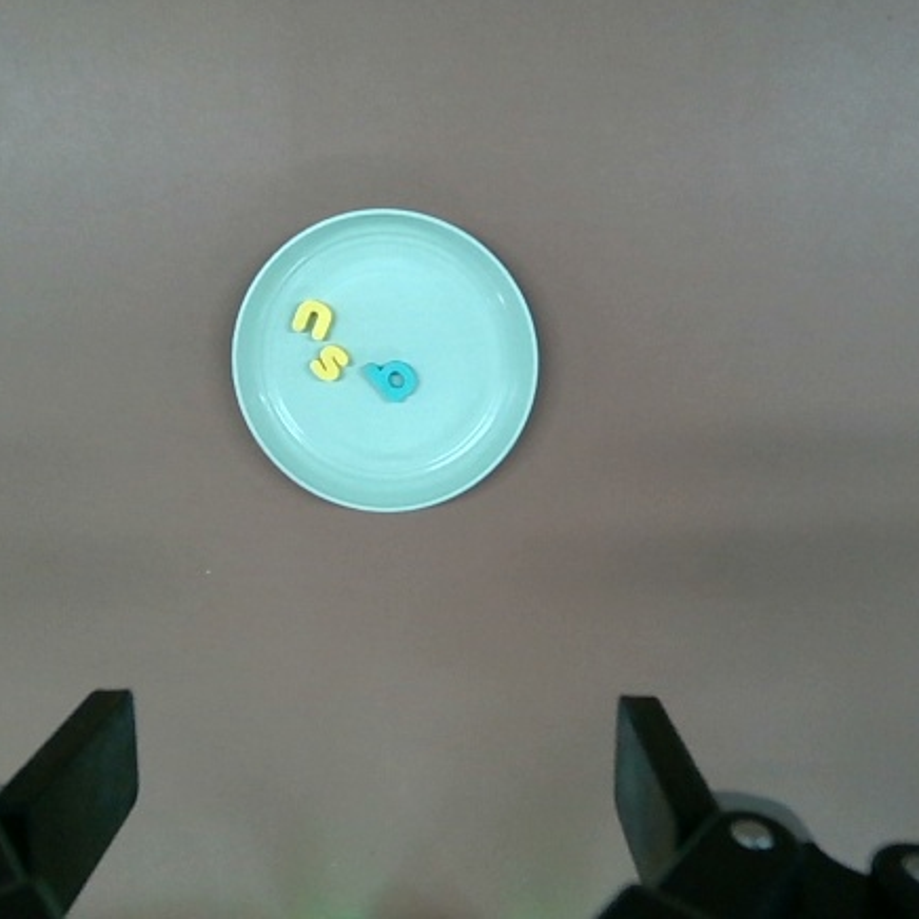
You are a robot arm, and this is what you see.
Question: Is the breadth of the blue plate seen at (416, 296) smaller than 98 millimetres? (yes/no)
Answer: no

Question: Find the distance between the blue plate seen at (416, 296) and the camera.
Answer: roughly 537 millimetres

